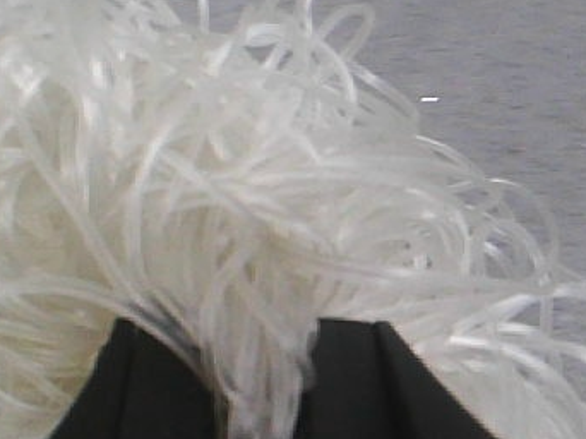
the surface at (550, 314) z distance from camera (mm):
357
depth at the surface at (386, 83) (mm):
393
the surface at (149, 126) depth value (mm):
138
